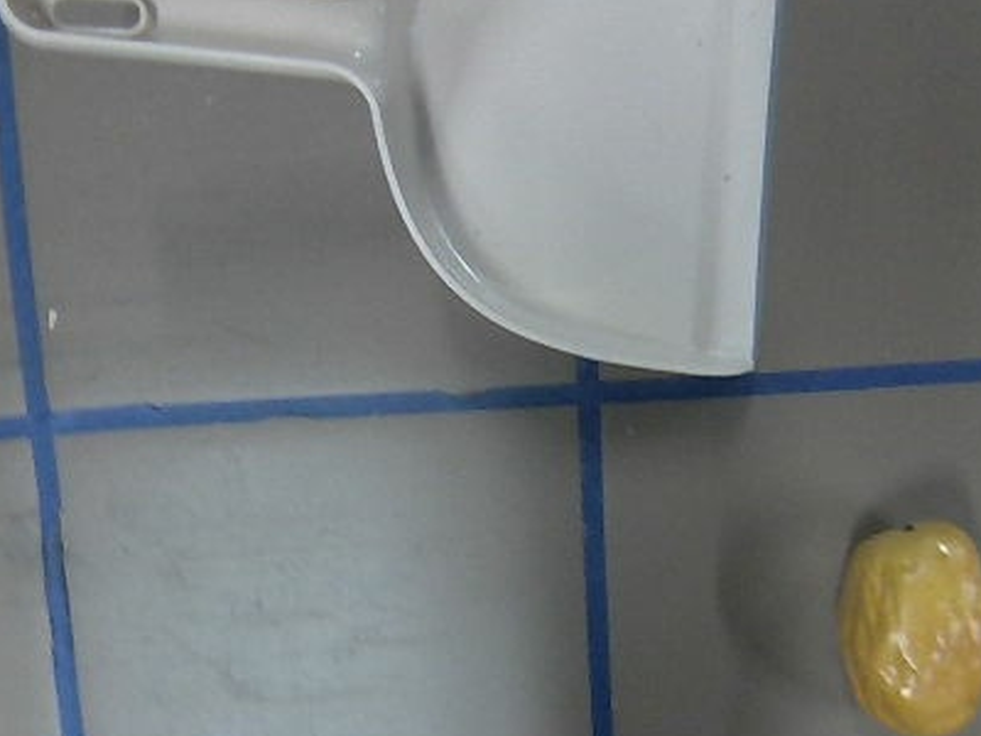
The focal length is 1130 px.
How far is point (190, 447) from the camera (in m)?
0.499
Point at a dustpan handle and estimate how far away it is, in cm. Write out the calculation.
Pixel: (82, 3)
Endpoints: (1, 15), (378, 15)
Apparent span = 378 − 1 = 377 px
Real span ≈ 15.0 cm
Distance = focal length × real span ÷ apparent span = 1130 × 15.0 ÷ 377 = 45.0 cm
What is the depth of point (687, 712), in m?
0.507
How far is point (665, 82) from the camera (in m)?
0.467
